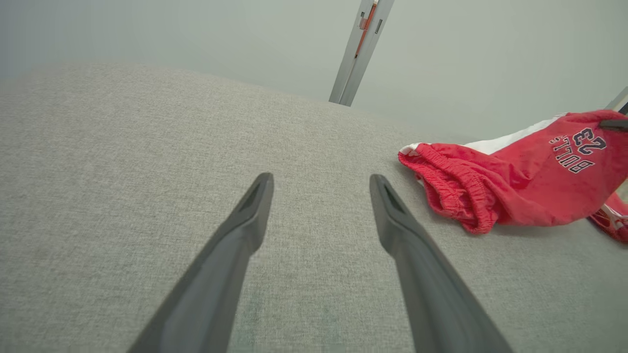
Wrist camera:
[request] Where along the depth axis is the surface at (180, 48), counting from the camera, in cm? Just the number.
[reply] 62.5
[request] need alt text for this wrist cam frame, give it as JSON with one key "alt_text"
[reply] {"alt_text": "Two dark gripper fingers over a grey surface, with a crumpled red garment at the right and a metal post behind."}
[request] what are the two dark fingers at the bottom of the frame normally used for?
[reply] They are normally used to grip and hold objects.
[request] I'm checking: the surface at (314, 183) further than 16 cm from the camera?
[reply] yep
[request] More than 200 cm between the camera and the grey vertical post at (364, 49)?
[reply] nope
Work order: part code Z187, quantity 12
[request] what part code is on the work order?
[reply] Z187
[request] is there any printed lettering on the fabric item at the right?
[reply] Yes, there is dark lettering and a number printed on it.
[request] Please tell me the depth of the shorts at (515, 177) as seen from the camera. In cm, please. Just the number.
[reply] 28.7
